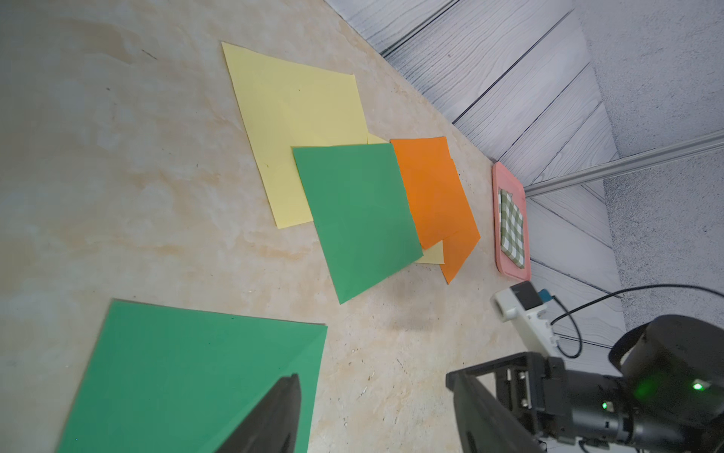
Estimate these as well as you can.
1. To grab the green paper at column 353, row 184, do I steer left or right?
It's left for the green paper at column 353, row 184.
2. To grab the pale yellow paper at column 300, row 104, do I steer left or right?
It's left for the pale yellow paper at column 300, row 104.
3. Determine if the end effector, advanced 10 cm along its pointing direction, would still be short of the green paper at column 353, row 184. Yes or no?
yes
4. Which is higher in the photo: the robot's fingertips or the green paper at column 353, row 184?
In the photo, the green paper at column 353, row 184 appears higher than the robot's fingertips.
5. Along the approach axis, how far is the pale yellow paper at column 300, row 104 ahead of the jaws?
It's 11.8 in.
